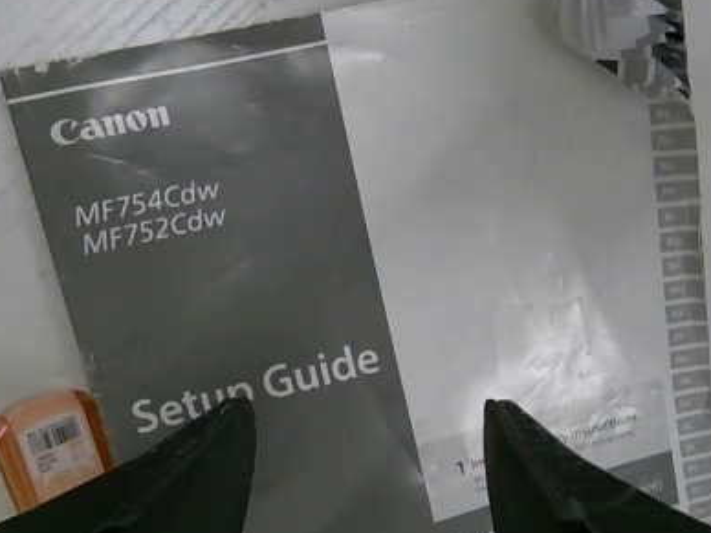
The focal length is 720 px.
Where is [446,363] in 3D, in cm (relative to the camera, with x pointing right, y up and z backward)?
(2.8, -3.0, -21.5)

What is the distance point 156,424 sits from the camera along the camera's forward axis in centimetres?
20.0

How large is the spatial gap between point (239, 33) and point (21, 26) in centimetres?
5.8

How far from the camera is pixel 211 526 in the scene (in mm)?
115

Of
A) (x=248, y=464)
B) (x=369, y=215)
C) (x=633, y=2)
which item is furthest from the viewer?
(x=369, y=215)

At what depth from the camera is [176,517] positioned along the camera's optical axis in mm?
97

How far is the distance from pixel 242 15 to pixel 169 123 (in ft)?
0.13

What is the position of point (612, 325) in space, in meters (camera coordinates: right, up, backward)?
(0.081, -0.018, -0.220)

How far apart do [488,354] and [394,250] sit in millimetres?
43

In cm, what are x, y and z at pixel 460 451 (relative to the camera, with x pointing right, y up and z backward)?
(3.2, -5.7, -21.5)

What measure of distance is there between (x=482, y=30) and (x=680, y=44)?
5.3 centimetres

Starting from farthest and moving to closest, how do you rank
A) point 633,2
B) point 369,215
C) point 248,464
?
point 369,215, point 633,2, point 248,464

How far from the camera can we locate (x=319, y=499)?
8.14 inches

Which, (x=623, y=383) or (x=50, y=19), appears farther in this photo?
(x=623, y=383)

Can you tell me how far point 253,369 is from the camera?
204 millimetres

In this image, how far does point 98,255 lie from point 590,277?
143mm

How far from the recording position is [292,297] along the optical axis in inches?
8.09

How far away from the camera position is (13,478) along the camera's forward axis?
185 millimetres

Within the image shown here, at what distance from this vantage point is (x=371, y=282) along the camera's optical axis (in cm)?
21.0

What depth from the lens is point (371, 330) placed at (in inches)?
8.27

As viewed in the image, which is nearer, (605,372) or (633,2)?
(633,2)

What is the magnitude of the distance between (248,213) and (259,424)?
60 mm
